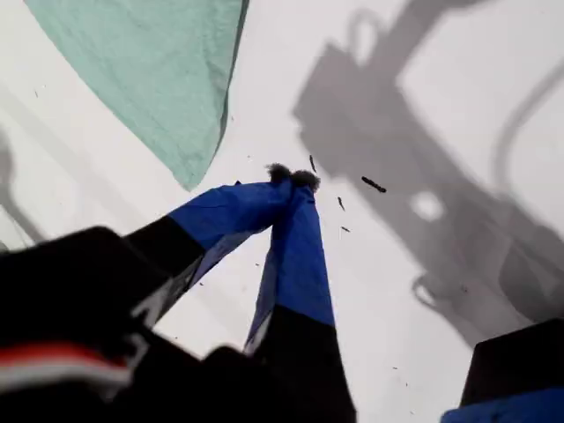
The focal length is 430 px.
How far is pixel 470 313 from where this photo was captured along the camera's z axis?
0.236m

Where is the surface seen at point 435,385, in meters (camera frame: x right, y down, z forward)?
(0.094, 0.105, 0.264)

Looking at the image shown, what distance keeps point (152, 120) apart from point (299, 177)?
0.423 feet

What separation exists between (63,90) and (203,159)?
0.529 ft

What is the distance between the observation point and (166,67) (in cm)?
29.5

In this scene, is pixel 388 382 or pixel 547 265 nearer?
pixel 547 265

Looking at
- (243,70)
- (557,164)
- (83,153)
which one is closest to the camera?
(557,164)

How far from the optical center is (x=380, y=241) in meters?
0.251

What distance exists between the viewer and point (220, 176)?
0.304 meters

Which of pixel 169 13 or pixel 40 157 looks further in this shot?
pixel 40 157

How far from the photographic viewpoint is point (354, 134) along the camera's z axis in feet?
0.781

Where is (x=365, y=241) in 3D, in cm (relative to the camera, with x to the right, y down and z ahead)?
(5.1, 1.7, 25.7)

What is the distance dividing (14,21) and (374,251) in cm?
36.8

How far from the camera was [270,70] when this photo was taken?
0.254 meters

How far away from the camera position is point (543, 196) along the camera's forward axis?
0.650ft

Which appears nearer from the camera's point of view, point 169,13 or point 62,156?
point 169,13

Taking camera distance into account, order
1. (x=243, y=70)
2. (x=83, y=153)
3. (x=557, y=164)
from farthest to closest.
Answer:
(x=83, y=153) → (x=243, y=70) → (x=557, y=164)

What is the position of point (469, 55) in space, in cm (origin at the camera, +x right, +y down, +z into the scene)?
(8.5, -7.0, 19.6)

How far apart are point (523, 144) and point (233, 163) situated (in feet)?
0.563

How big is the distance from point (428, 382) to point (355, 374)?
0.165 ft

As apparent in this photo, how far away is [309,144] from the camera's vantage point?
256mm

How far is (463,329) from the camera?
24.1cm

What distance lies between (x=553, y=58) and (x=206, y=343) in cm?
32.2
